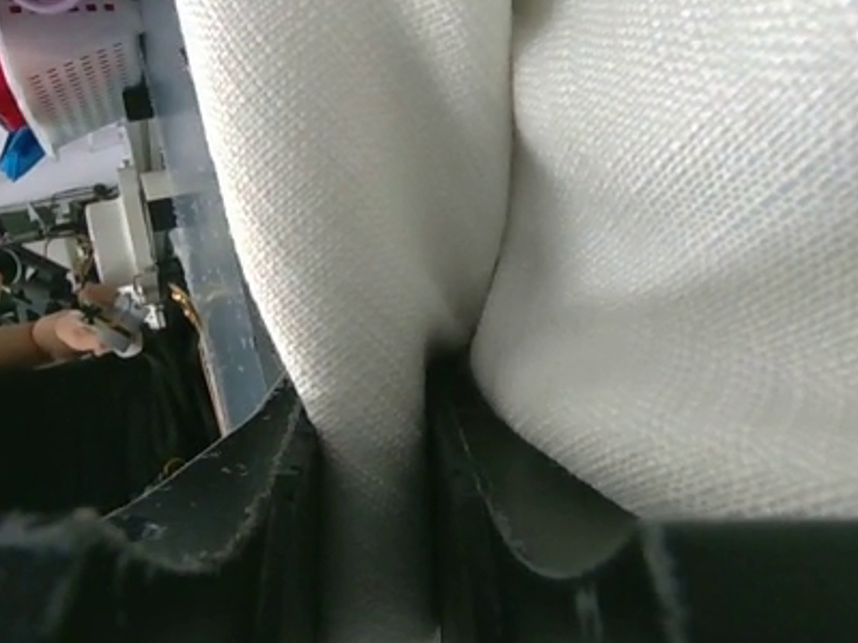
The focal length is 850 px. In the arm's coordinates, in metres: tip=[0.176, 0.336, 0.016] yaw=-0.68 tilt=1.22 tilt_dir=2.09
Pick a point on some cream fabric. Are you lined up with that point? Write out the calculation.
Cream fabric: pixel (633, 56)
Spot straight below the gripper: (429, 356)
Error right in the picture ≈ 0.044 m
Error up in the picture ≈ 0.066 m
Picture right, in the arm's axes = (cos(yaw), sin(yaw)) = (cos(-0.68), sin(-0.68)) = (0.778, -0.629)
Picture up, in the arm's axes = (-sin(yaw), cos(yaw)) = (0.629, 0.778)
Move = error right · picture right + error up · picture up = 0.044 · (0.778, -0.629) + 0.066 · (0.629, 0.778) = (0.076, 0.024) m
Goal = tip + move = (0.176, 0.336) + (0.076, 0.024) = (0.252, 0.360) m
Length of the move = √(0.076² + 0.024²) = 0.080 m
Lined up (within 0.02 m)? 0.080 ≥ 0.02, so no
